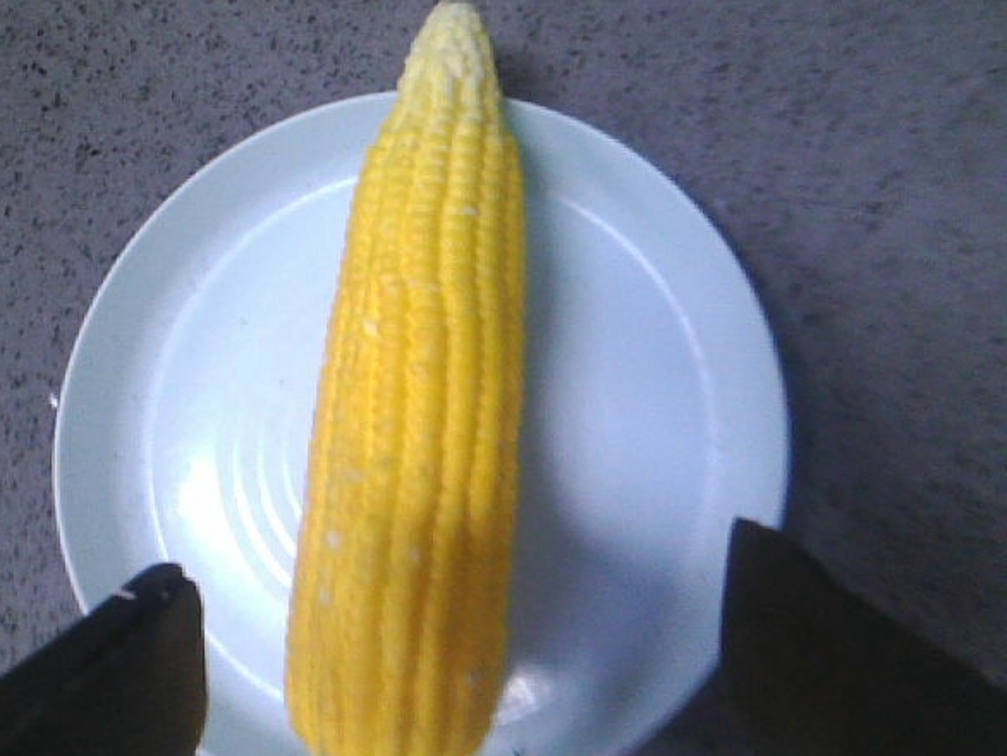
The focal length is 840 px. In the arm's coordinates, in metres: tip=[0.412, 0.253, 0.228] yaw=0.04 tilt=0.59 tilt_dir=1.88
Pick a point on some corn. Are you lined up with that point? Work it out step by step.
Corn: at (401, 583)
Spot straight below the gripper: (543, 594)
Error right in the image ≈ -0.026 m
Error up in the image ≈ 0.004 m
Image right, in the arm's axes = (cos(yaw), sin(yaw)) = (cos(0.04), sin(0.04)) = (0.999, 0.040)
Image up, in the arm's axes = (-sin(yaw), cos(yaw)) = (-0.040, 0.999)
Move = error right × image right + error up × image up = -0.026 × (0.999, 0.040) + 0.004 × (-0.040, 0.999) = (-0.026, 0.003) m
New position = tip + move = (0.412, 0.253) + (-0.026, 0.003) = (0.386, 0.256) m
Length of the move = √((-0.026)² + 0.003²) = 0.026 m
Lined up (within 0.02 m)? 0.026 ≥ 0.02, so no
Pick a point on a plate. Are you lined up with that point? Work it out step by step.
Plate: at (653, 433)
Spot straight below the gripper: (543, 594)
Error right in the image ≈ 0.031 m
Error up in the image ≈ 0.040 m
Image right, in the arm's axes = (cos(yaw), sin(yaw)) = (cos(0.04), sin(0.04)) = (0.999, 0.040)
Image up, in the arm's axes = (-sin(yaw), cos(yaw)) = (-0.040, 0.999)
Move = error right × image right + error up × image up = 0.031 × (0.999, 0.040) + 0.040 × (-0.040, 0.999) = (0.029, 0.041) m
New position = tip + move = (0.412, 0.253) + (0.029, 0.041) = (0.441, 0.294) m
Length of the move = √(0.029² + 0.041²) = 0.050 m
Lined up (within 0.02 m)? 0.050 ≥ 0.02, so no
